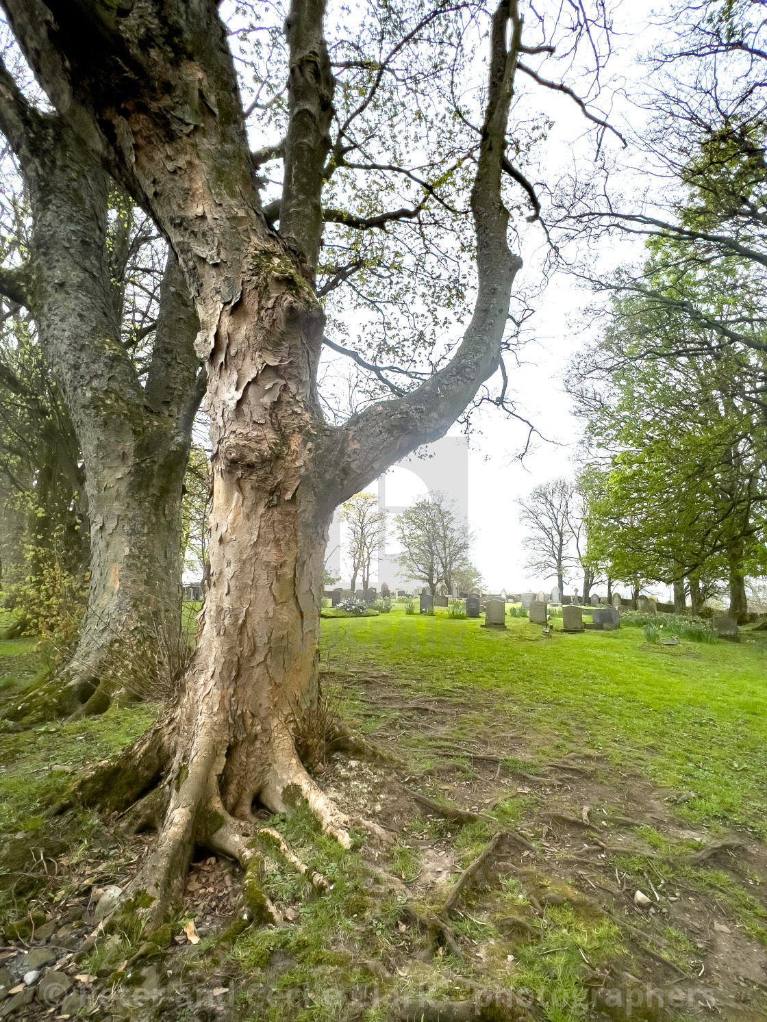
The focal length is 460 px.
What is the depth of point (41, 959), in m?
1.86
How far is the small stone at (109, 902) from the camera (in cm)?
210.9
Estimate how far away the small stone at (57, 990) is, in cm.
173.5
